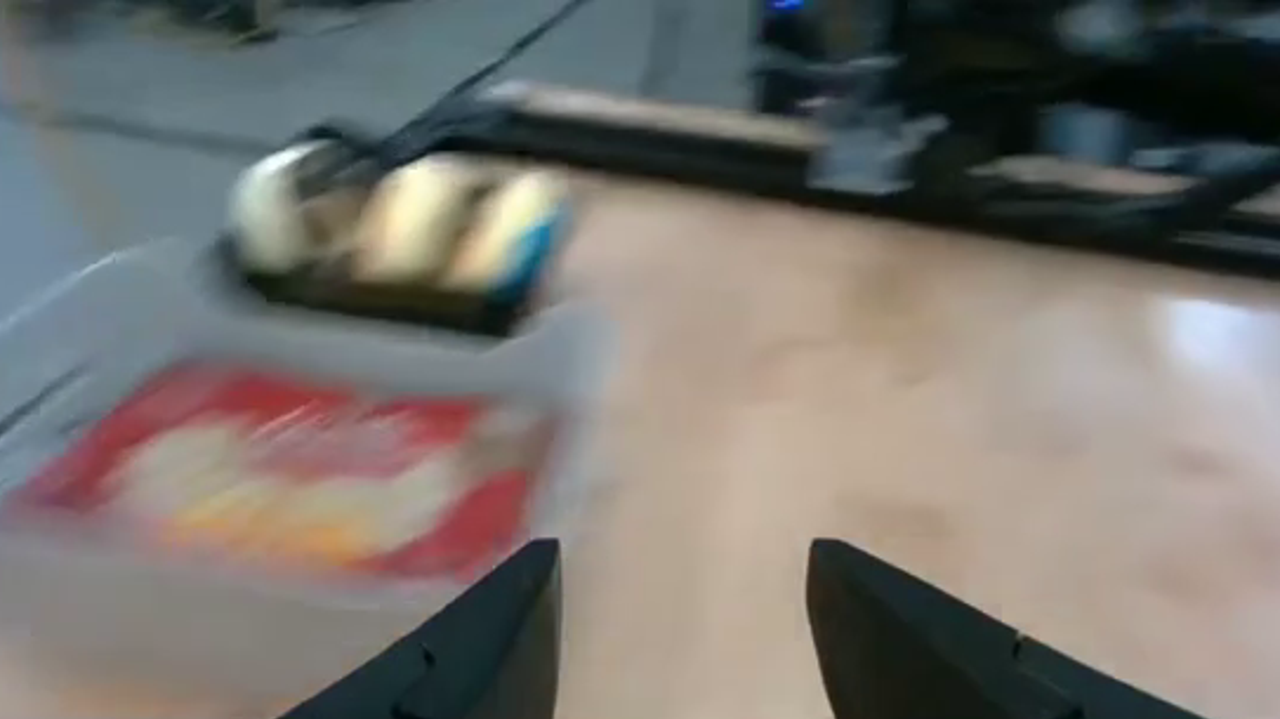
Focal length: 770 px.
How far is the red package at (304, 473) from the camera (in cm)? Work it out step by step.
Actual size: about 16.0 cm
Endpoints: (74, 443), (526, 502)
Size in pixels = sqrt((526 - 74)^2 + (502 - 443)^2) = 456 px
Depth = focal length * actual size / size in pixels = 770 * 16.0 / 456 = 27.0 cm
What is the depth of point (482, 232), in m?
0.35
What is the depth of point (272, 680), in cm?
21.9
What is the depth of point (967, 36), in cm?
47.9
